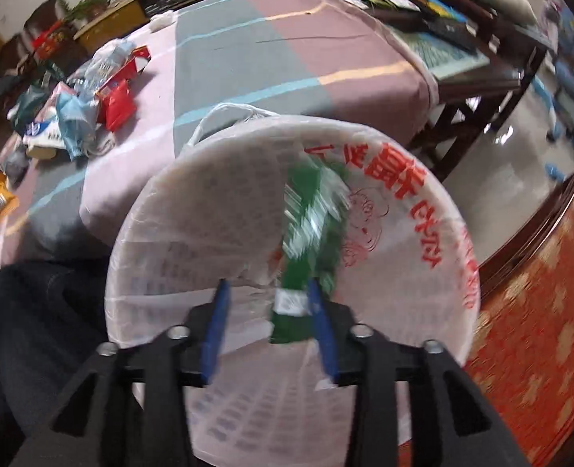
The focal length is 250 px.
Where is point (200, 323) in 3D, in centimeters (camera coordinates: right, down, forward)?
(-3.2, 3.3, 8.3)

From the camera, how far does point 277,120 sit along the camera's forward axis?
18.7 centimetres

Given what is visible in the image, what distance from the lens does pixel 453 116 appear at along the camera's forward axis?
0.425 m

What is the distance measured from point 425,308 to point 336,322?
0.139 metres

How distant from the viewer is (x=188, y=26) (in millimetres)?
305

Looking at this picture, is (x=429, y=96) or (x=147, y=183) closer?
(x=147, y=183)

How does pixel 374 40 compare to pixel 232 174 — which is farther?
pixel 374 40

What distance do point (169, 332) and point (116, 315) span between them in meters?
0.121

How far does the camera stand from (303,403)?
205 millimetres

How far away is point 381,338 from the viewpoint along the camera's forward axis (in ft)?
0.242

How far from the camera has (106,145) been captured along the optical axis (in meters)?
0.218

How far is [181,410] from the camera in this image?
0.046m

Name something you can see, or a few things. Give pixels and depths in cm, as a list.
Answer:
- green snack wrapper (311, 220): 14.9 cm

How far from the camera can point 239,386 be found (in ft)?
0.703

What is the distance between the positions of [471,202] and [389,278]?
2.129 feet

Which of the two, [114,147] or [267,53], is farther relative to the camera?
[267,53]

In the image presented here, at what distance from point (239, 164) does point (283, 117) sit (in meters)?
0.055

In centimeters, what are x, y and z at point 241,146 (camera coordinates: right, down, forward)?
(-3.7, -7.1, 18.9)
